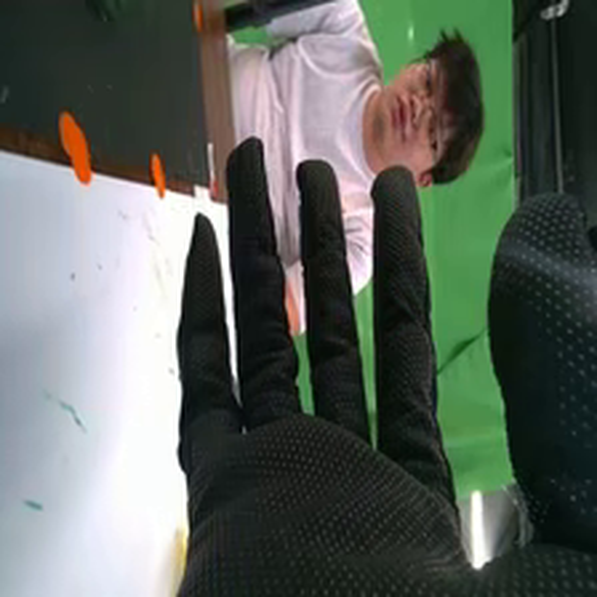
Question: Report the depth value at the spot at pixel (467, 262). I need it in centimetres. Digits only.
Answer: 122.6

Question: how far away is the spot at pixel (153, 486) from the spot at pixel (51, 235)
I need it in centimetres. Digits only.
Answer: 11.2

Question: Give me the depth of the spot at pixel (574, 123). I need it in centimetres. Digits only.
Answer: 186.0

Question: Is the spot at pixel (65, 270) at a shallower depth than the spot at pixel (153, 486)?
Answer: Yes

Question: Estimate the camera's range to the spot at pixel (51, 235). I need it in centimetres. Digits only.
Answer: 14.3

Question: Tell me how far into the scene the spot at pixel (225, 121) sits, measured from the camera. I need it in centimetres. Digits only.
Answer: 42.7

